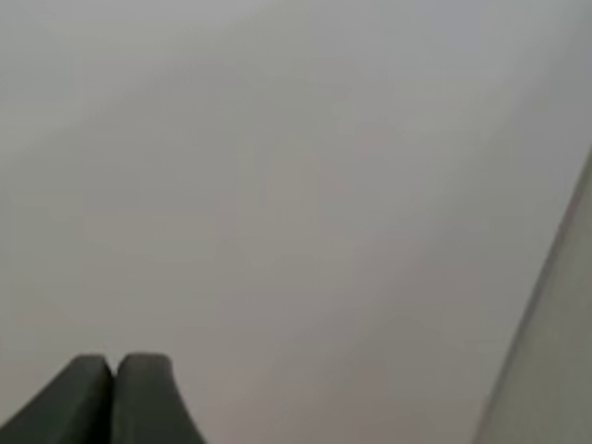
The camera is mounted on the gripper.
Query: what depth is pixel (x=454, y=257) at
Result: roughly 0.583 m
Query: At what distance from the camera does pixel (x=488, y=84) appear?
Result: roughly 0.509 m
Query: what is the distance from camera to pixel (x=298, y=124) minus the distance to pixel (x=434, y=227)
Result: roughly -0.077 m
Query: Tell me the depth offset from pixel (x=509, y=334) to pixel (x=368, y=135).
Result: roughly -0.142 m
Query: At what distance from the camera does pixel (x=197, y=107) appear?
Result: roughly 0.459 m
